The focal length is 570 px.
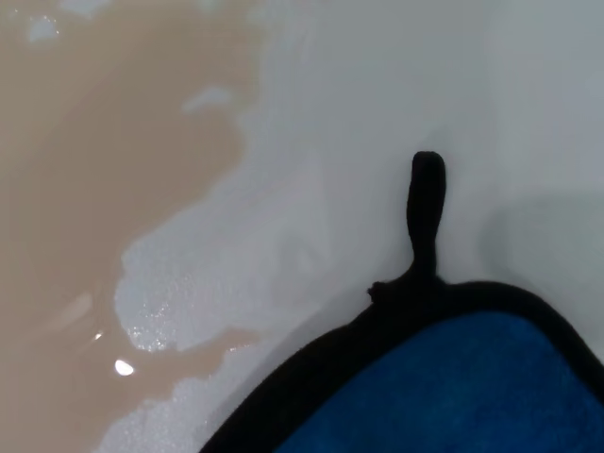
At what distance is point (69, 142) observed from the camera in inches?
7.22

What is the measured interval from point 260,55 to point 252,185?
1.69 inches

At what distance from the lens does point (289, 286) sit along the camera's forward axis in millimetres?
177

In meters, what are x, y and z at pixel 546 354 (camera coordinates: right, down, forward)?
(0.071, 0.037, 0.171)

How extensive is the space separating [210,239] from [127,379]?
49mm

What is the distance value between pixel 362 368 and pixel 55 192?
0.110 m

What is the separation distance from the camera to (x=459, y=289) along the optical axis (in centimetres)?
17.5

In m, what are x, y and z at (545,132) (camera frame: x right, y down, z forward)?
(0.075, -0.030, 0.182)

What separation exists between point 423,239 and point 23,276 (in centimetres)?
12.4

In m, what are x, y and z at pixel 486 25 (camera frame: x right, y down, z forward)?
(0.058, -0.065, 0.186)

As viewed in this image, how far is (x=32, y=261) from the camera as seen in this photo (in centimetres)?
17.9

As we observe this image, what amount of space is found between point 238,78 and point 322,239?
2.31 inches

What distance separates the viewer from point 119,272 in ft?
0.585

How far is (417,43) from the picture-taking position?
18.6cm

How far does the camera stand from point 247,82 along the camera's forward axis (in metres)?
0.185

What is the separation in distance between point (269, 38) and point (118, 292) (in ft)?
0.309

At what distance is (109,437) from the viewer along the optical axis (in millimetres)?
172

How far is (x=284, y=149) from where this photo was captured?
182mm
